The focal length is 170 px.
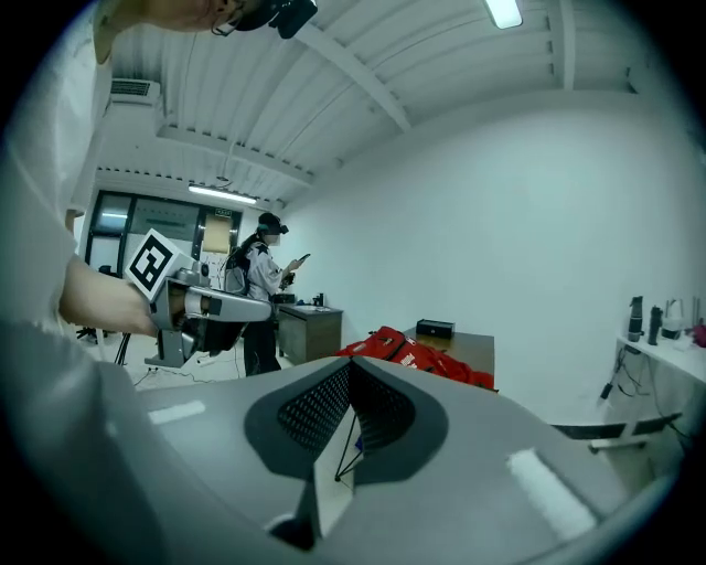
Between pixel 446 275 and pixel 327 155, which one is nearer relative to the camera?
pixel 446 275

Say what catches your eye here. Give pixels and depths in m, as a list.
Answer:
- backpack (409, 351): 0.533 m

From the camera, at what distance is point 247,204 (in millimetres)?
3588

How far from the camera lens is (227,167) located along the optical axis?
2250 millimetres

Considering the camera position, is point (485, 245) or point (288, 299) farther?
point (288, 299)

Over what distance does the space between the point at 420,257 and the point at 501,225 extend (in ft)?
2.118

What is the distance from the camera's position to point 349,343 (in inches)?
72.30

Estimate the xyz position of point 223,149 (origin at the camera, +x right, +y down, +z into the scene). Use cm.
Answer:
(-178.2, -179.5, 157.7)

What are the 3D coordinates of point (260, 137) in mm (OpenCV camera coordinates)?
(-1278, -1978, 1704)

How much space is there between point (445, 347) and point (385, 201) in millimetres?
1410

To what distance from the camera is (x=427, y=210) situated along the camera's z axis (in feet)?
4.172

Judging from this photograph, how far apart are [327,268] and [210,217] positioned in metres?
3.555

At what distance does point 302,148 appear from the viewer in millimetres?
1999

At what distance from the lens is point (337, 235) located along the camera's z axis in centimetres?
210.4

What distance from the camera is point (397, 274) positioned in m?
1.456

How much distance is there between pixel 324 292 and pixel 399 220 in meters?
1.326

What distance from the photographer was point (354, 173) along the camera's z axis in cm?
193.9

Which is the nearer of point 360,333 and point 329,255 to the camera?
point 360,333
